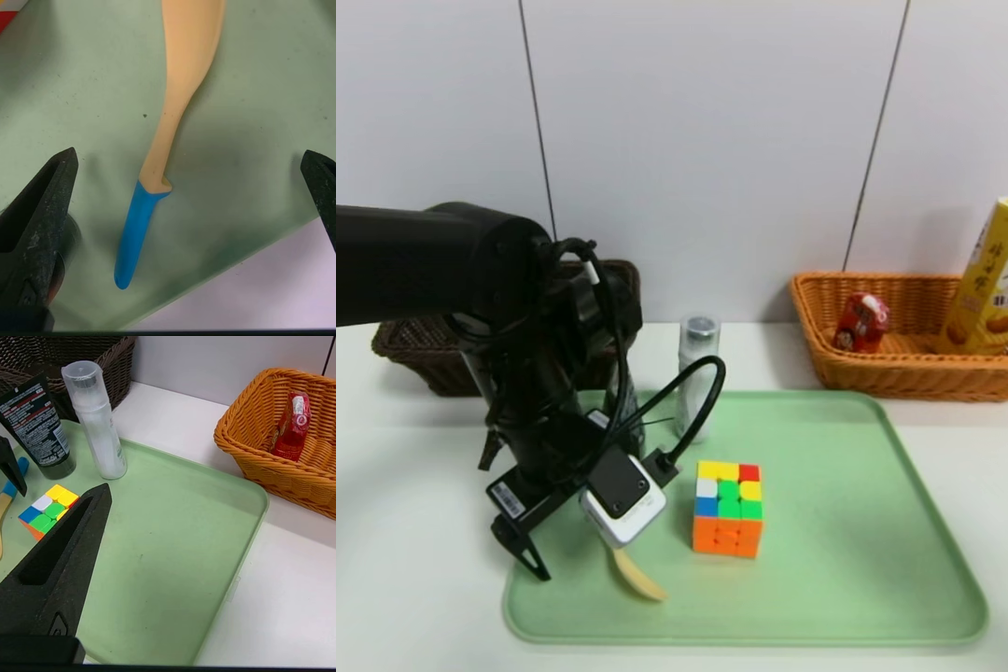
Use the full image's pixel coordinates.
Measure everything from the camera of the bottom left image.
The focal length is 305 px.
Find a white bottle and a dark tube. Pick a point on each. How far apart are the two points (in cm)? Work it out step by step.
White bottle: pixel (98, 425), depth ≈ 34.7 cm
Dark tube: pixel (35, 429), depth ≈ 36.9 cm
Gap in the image plane ≈ 8.4 cm
Depth gap = 36.9 − 34.7 = 2.2 cm
Distance = √(gap in the image plane² + depth gap²) = √(8.4² + 2.2²) = 8.7 cm
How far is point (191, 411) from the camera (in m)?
0.529
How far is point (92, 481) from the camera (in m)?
0.431
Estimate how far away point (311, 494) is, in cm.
35.3
